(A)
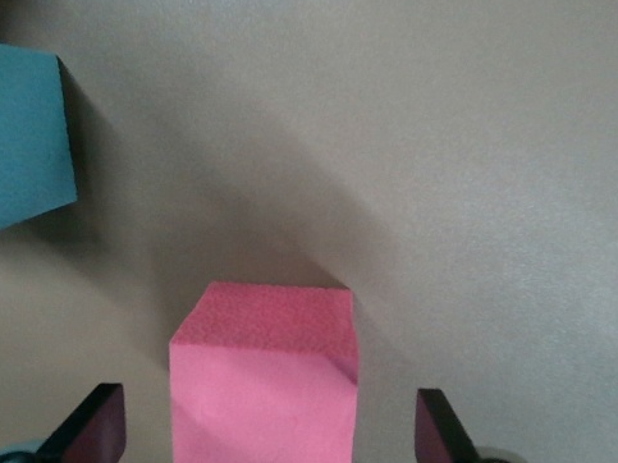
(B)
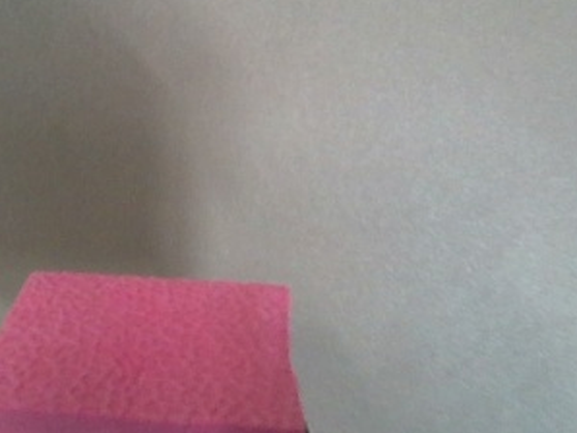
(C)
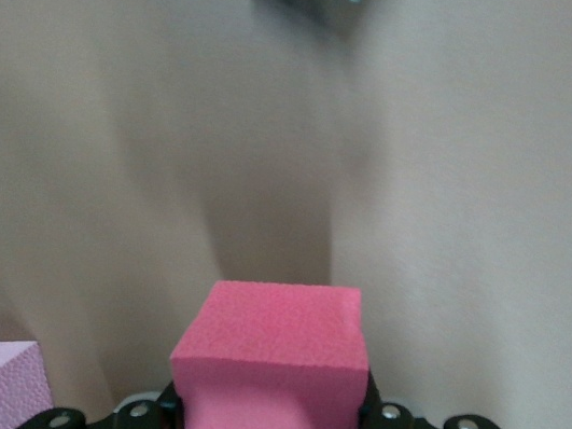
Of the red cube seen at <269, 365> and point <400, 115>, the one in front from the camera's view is the red cube seen at <269, 365>.
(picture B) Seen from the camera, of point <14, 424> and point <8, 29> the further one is point <8, 29>.
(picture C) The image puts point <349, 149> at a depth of 22.6 centimeters.
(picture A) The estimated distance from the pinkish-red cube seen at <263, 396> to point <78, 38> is 15.3 centimeters.
